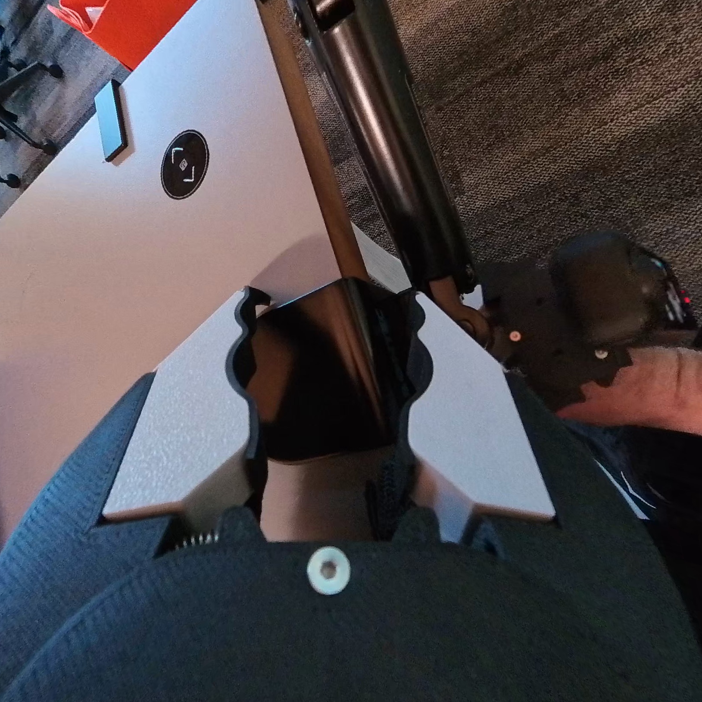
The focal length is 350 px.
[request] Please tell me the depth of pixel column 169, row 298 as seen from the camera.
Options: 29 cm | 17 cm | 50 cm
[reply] 17 cm
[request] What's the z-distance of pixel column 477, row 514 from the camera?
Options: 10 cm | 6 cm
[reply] 6 cm
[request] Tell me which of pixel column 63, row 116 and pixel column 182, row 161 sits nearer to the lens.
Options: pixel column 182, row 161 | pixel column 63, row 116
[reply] pixel column 182, row 161
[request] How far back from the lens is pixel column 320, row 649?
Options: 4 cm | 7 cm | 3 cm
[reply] 4 cm
